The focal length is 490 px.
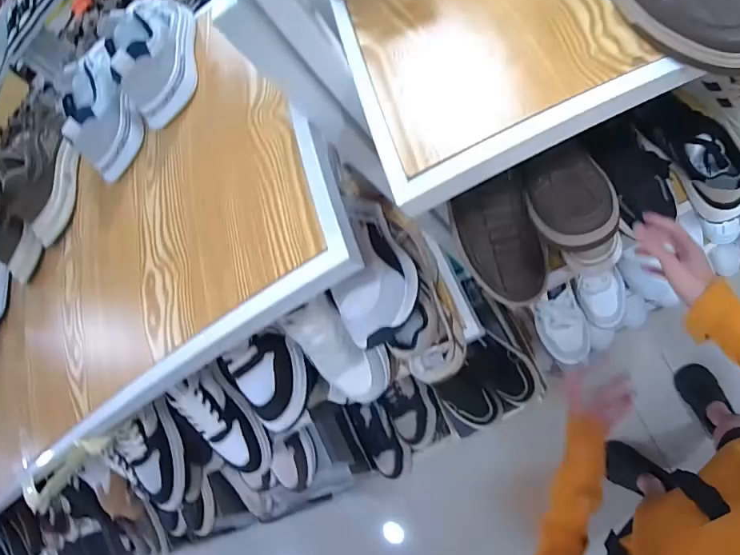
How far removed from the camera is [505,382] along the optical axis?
0.991m

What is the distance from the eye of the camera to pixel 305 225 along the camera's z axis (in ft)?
1.354

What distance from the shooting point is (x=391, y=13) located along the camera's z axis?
0.436 m

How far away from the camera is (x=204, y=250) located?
463 mm

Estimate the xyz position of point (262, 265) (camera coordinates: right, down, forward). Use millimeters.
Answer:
(-95, -9, 422)

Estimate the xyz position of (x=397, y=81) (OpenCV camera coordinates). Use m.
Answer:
(0.016, -0.169, 0.407)

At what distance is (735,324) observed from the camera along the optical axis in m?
0.372

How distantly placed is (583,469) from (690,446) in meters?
0.925

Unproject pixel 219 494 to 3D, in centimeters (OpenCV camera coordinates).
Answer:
(-43.7, 55.4, 116.9)

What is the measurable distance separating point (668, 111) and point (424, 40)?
42.6 centimetres

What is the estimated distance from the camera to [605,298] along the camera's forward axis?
895 mm

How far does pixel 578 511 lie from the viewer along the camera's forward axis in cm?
46.9

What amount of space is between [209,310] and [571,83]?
1.204 ft

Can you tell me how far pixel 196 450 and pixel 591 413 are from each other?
70.0cm

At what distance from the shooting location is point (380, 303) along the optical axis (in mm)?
552

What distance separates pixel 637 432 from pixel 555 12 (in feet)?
4.089

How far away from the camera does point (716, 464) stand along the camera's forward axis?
1.659 ft
